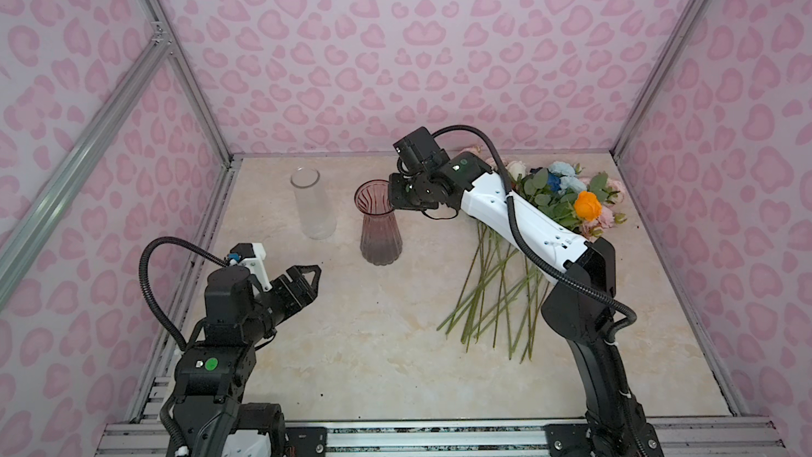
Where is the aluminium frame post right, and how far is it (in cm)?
(653, 89), 106.6 cm
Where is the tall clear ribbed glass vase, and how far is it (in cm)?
(304, 177), 92.1 cm
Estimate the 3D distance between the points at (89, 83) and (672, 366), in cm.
126.0
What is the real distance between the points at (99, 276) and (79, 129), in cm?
27.2
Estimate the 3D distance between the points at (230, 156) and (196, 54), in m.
0.34
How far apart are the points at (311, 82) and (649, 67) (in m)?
0.88
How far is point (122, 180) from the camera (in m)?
0.84
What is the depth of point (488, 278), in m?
0.96
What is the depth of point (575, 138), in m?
1.24
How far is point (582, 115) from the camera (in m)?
1.17
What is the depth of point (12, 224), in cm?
60.1
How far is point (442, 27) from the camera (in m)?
0.98
